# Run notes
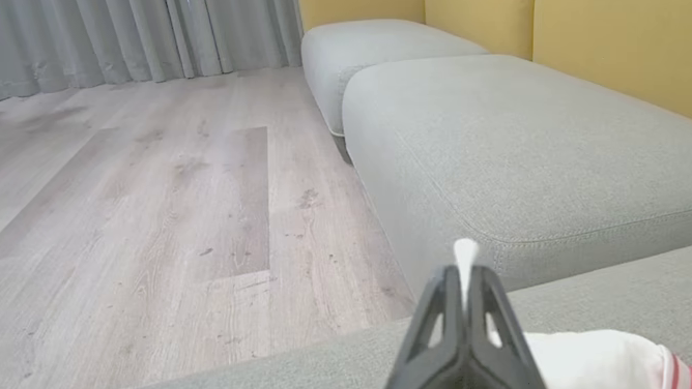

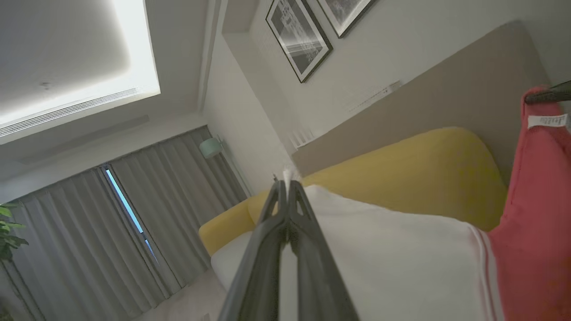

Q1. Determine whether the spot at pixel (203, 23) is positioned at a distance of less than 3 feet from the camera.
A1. Nope.

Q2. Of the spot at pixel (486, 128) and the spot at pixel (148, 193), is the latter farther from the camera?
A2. Yep.

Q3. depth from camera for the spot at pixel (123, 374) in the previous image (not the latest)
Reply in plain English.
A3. About 3.1 feet from the camera.

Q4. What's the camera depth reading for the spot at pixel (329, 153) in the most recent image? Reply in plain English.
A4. Looks like 4.9 feet.

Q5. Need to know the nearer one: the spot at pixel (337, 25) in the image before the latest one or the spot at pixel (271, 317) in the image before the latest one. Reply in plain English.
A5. The closer one is the spot at pixel (271, 317) in the image before the latest one.

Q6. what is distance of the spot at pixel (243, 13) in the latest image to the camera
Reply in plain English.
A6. The depth is 6.0 feet.

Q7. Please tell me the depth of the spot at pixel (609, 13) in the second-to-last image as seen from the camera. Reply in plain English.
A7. 3.7 feet.

